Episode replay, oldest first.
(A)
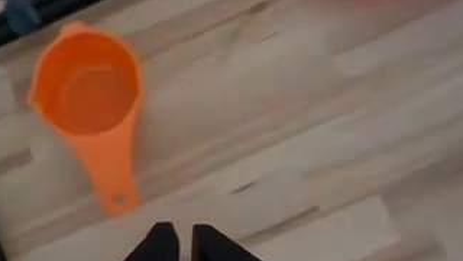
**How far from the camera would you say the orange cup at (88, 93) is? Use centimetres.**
The depth is 39.5 cm.

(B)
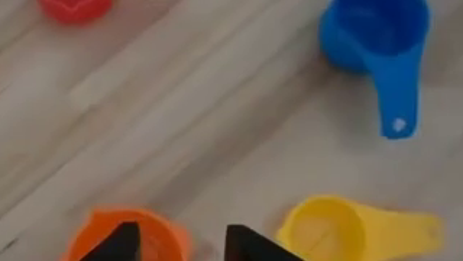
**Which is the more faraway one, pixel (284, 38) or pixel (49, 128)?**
Pixel (284, 38) sits farther back.

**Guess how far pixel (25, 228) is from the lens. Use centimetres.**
35.2 cm or so.

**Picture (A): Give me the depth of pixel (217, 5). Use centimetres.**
Approximately 42.3 cm.

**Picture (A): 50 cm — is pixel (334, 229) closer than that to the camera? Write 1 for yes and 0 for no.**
1

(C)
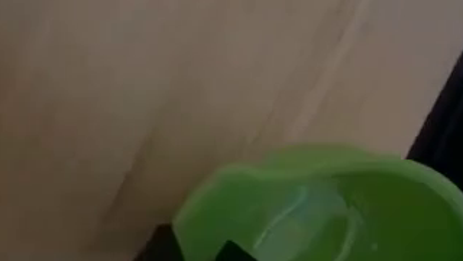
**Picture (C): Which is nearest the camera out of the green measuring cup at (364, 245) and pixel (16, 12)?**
Pixel (16, 12), it seems.

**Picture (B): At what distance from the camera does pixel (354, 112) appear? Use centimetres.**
About 43.8 cm.

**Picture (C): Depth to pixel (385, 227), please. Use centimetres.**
Somewhere near 12.4 cm.

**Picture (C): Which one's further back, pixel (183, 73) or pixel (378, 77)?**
Pixel (378, 77) is the more distant one.

